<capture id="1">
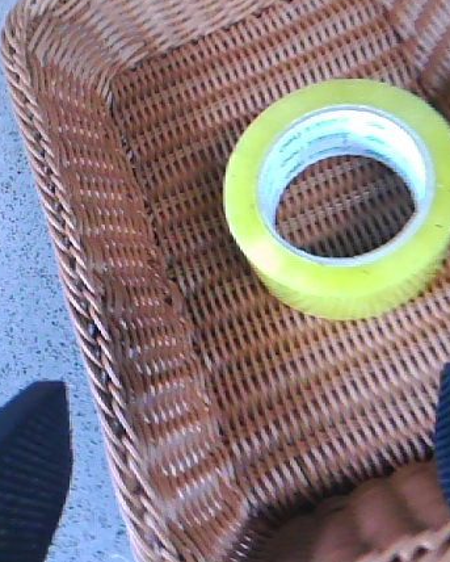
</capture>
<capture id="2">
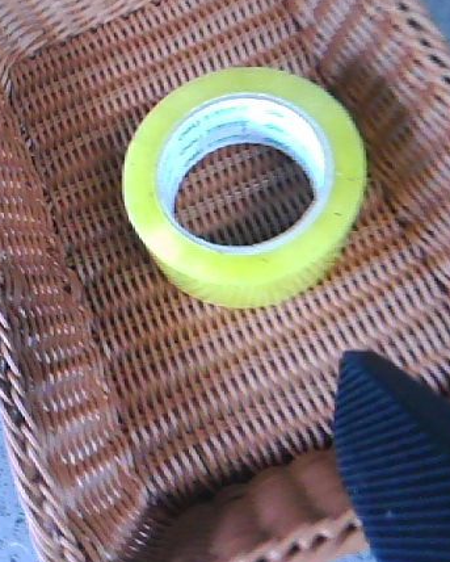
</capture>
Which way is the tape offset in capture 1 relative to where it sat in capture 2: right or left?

right

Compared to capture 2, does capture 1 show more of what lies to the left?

yes

